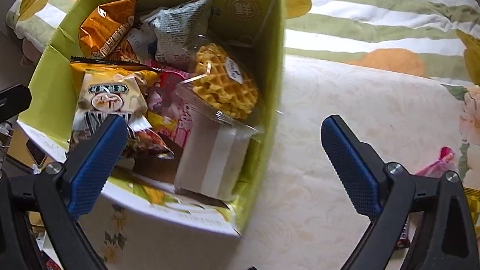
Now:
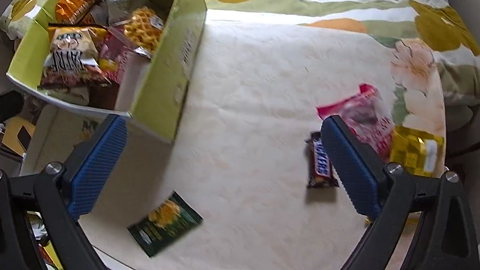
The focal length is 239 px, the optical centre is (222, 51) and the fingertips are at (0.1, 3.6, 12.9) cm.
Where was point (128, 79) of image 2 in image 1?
[195, 146]
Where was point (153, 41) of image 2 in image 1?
[233, 100]
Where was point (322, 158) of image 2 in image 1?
[403, 223]
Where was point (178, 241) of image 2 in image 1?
out of view
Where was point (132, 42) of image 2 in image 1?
[204, 102]
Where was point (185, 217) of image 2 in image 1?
out of view
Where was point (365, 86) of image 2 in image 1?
[445, 149]
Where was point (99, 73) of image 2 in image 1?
[157, 141]
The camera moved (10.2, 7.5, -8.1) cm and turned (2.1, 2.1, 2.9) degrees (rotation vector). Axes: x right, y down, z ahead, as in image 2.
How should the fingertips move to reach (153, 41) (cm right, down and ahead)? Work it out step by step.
Match in image 1: (233, 100)
Lens distortion: small
Without the rotation = (233, 100) rotated by (-2.1, -2.1, -2.9) degrees = (227, 109)
Disparity in x = 227 - 153 = 74 px
Pixels from centre = 227 - 222 = 5 px
Depth = (focal length · move right - pixels from centre · move ahead) / disparity = (239 · 10.2 - 5 · (-8.1)) / 74 = (2437.8 - (-40.5)) / 74 = 2478.3 / 74 = 33.5 cm
Right of the camera ≈ -9.9 cm
Down from the camera ≈ -1.4 cm
From the fingertips = (right, down, depth) - fingertips = (-9.9, -1.4, 33.5) - (0.1, 3.6, 12.9) = (-10.0, -5.0, 20.6) cm
Between the fingers? no
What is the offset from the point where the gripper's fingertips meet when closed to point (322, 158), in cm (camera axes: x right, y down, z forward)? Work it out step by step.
Match in image 1: (403, 223)
Lens distortion: too large to triangulate
Depth ≈ 24.5 cm
Right of the camera ≈ 12.0 cm
Down from the camera ≈ 12.7 cm
From the fingertips = (right, down, depth) - fingertips = (12.0, 12.7, 24.5) - (0.1, 3.6, 12.9) = (11.9, 9.1, 11.6) cm
Between the fingers? no
